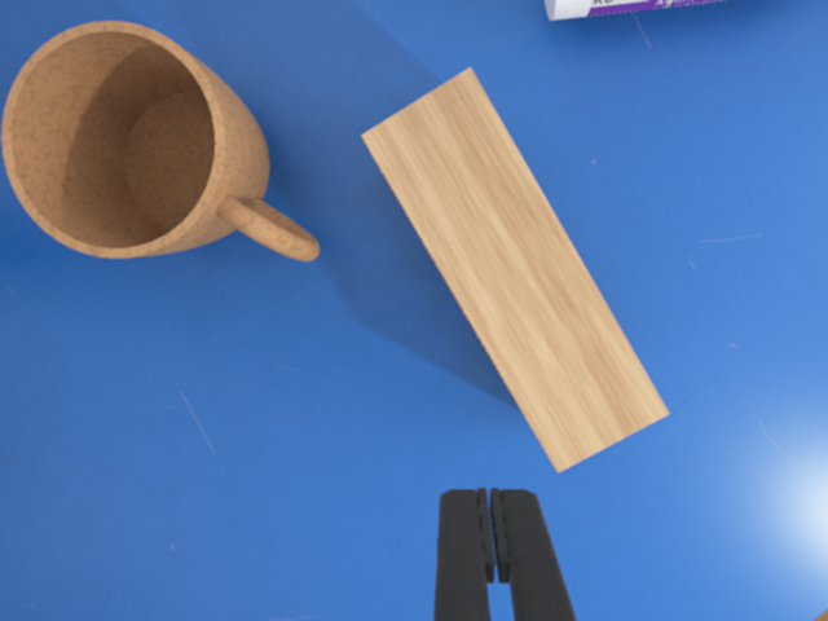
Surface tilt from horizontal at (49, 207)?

89°

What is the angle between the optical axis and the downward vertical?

8°

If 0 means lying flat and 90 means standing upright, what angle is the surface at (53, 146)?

87°

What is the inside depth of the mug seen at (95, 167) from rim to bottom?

7.9 centimeters

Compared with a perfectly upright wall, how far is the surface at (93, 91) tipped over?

5°

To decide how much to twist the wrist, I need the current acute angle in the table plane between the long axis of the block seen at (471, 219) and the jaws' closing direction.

60°

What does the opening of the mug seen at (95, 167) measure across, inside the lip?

8.4 centimeters

